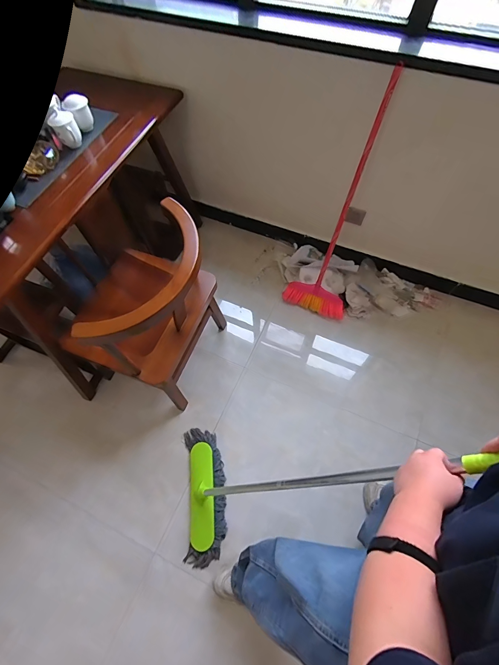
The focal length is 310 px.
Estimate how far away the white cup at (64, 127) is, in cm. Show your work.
Endpoints: (54, 111), (80, 146)
Physical size ≈ 14.8 cm
Size in the image = sqrt((80 - 54)^2 + (146 - 111)^2) = 44 px
Distance from the camera = focal length * physical size / size in the image = 310 * 14.8 / 44 = 104.3 cm
